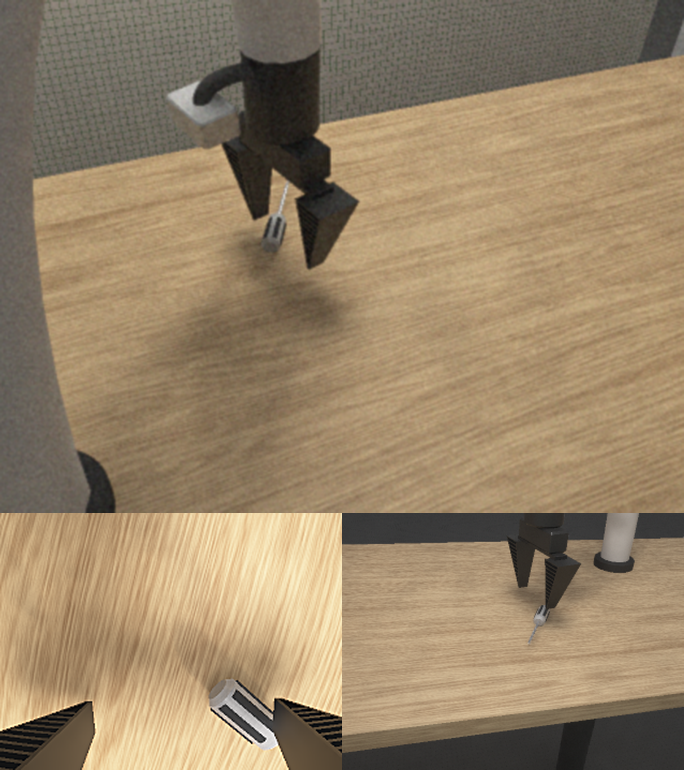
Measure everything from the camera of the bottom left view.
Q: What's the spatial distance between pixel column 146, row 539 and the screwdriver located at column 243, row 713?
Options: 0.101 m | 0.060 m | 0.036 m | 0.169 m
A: 0.101 m
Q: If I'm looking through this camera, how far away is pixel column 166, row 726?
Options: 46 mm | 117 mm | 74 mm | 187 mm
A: 187 mm
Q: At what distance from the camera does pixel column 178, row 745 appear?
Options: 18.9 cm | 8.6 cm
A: 18.9 cm
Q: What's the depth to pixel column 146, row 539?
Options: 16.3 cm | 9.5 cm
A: 16.3 cm
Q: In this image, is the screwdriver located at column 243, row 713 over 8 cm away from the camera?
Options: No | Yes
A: Yes
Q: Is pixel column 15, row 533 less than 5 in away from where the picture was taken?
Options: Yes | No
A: No
